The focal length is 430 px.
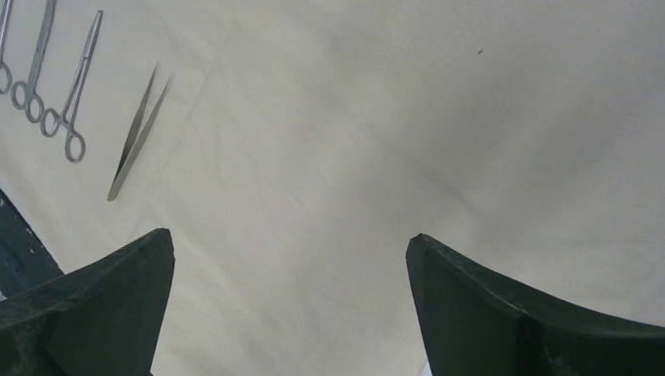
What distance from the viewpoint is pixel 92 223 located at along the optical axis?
15.11 inches

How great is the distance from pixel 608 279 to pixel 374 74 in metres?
0.166

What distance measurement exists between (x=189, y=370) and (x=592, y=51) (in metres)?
0.361

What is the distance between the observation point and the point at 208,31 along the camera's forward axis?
12.02 inches

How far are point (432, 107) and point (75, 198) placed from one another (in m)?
0.339

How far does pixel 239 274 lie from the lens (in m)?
0.320

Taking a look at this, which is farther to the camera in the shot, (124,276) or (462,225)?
(462,225)

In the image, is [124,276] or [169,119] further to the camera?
[169,119]

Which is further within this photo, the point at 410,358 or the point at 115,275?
the point at 410,358

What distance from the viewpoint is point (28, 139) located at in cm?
40.9

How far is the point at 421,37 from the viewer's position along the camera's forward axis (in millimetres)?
248

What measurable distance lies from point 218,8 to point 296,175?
13.4 cm

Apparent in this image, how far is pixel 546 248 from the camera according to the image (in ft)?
0.773

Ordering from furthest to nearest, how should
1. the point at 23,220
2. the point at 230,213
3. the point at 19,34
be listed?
the point at 23,220 → the point at 19,34 → the point at 230,213

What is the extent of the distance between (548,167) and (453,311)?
153 millimetres

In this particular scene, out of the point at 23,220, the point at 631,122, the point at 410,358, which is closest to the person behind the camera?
the point at 631,122

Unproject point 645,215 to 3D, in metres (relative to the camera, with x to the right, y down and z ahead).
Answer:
(0.151, 0.013, 0.217)

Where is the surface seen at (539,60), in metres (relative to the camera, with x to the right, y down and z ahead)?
(0.105, -0.065, 0.227)

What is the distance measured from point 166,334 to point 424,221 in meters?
0.248

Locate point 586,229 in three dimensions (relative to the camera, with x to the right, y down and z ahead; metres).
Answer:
(0.129, 0.021, 0.227)

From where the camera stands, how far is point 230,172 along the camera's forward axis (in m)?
0.313

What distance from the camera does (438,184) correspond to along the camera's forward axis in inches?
9.99

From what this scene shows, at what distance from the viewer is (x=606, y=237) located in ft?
0.735
